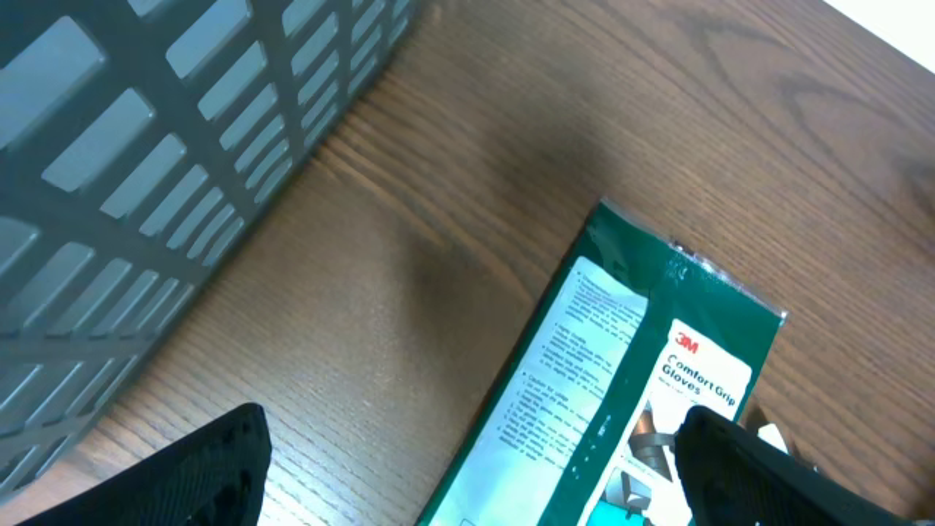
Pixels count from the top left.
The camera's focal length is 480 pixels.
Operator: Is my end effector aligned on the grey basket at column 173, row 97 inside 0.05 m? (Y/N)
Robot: N
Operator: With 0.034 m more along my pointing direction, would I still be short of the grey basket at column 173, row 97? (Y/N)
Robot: Y
